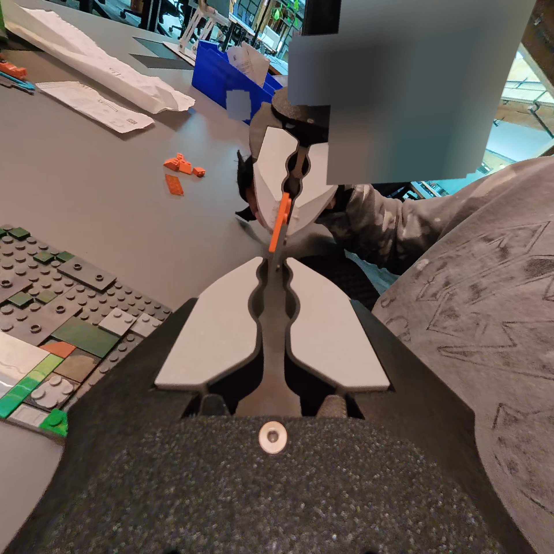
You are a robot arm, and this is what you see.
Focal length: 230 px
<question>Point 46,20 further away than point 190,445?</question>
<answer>yes</answer>
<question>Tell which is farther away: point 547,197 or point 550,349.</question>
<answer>point 547,197</answer>
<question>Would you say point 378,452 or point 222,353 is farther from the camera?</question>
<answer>point 222,353</answer>
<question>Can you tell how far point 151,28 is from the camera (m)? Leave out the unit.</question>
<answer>2.862</answer>
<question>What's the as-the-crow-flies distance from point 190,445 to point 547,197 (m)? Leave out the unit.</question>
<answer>0.335</answer>
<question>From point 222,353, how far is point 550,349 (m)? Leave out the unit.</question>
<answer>0.222</answer>
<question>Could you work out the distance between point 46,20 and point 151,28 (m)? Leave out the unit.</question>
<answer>3.801</answer>
